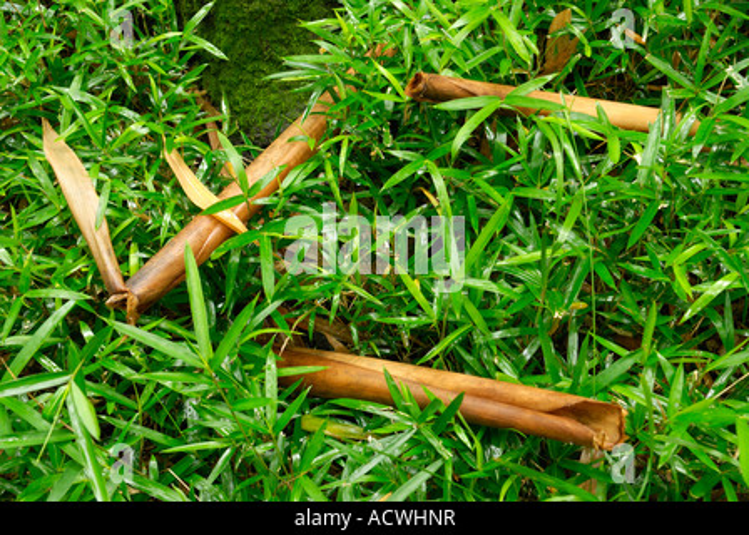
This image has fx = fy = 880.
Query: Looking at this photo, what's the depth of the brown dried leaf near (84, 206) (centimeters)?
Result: The range from the camera to the brown dried leaf near (84, 206) is 84.2 cm.
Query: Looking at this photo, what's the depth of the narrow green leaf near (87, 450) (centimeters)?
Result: The range from the camera to the narrow green leaf near (87, 450) is 70.2 cm.
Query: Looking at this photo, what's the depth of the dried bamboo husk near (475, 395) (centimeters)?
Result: The range from the camera to the dried bamboo husk near (475, 395) is 77.0 cm.
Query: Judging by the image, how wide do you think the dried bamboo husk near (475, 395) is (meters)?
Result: For the dried bamboo husk near (475, 395), the width is 0.038 m.
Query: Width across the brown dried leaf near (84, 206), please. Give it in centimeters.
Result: The brown dried leaf near (84, 206) is approximately 2.7 cm in width.
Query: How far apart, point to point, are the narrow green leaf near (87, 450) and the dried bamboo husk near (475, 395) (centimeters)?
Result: Taking depth into account, the narrow green leaf near (87, 450) and the dried bamboo husk near (475, 395) are 32.6 cm apart.
